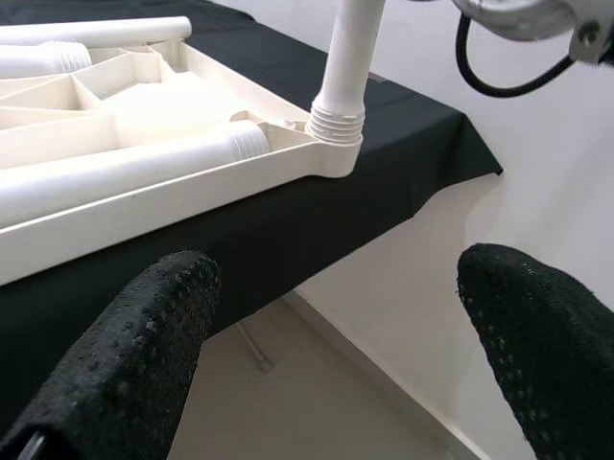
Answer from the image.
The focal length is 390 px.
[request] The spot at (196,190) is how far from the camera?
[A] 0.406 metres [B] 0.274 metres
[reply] B
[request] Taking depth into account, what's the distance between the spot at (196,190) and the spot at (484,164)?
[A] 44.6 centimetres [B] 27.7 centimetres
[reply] A
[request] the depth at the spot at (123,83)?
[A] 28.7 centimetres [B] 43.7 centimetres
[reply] B
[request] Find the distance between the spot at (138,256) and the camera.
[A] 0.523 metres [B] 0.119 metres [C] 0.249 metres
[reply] C
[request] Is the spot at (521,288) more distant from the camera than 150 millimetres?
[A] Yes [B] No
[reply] B
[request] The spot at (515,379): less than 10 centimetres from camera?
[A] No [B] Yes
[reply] B
